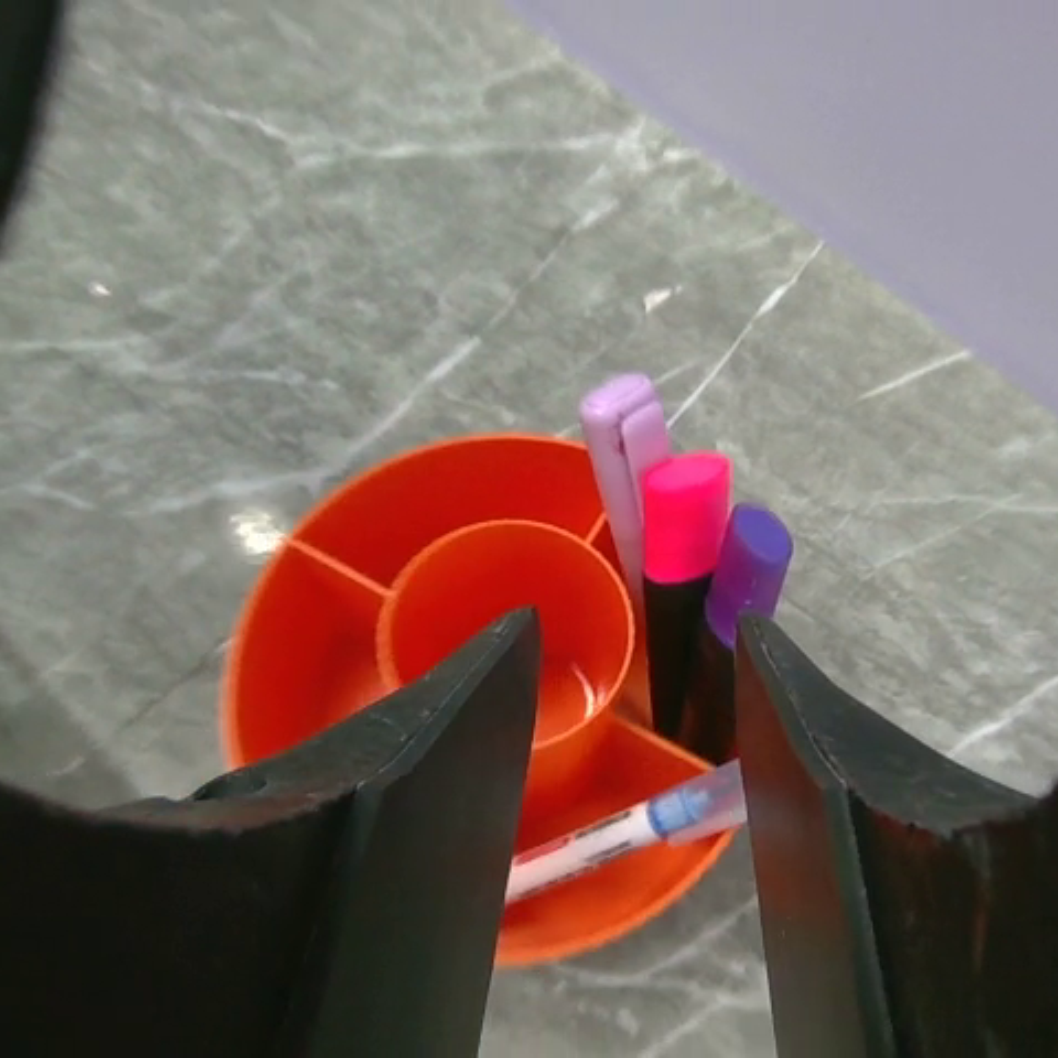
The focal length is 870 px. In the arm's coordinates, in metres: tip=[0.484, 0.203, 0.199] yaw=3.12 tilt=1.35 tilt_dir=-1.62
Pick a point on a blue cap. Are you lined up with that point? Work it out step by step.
Blue cap: at (757, 549)
Going straight down, the gripper lands at: (613, 760)
Error right in the image ≈ 0.035 m
Error up in the image ≈ 0.046 m
Image right, in the arm's axes = (cos(yaw), sin(yaw)) = (cos(3.12), sin(3.12)) = (-1.000, 0.022)
Image up, in the arm's axes = (-sin(yaw), cos(yaw)) = (-0.022, -1.000)
Move = error right × image right + error up × image up = 0.035 × (-1.000, 0.022) + 0.046 × (-0.022, -1.000) = (-0.036, -0.045) m
Goal = tip + move = (0.484, 0.203) + (-0.036, -0.045) = (0.448, 0.158) m
Length of the move = √((-0.036)² + (-0.045)²) = 0.058 m
Lined up (within 0.02 m)? 0.058 ≥ 0.02, so no
